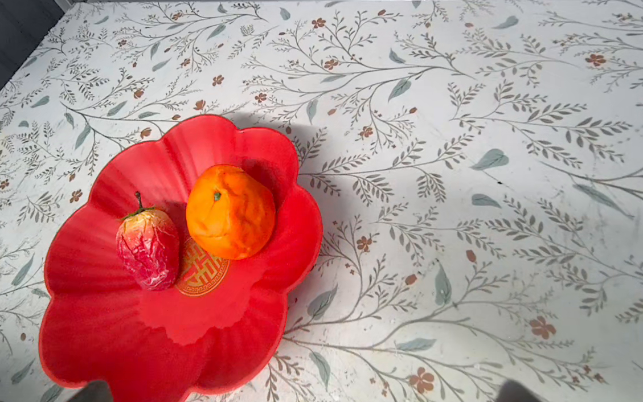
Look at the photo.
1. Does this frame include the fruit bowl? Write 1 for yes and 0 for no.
1
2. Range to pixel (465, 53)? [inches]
About 16.0 in.
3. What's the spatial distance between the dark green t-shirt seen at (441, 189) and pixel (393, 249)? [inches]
Not in the image.
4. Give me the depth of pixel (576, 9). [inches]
About 15.7 in.
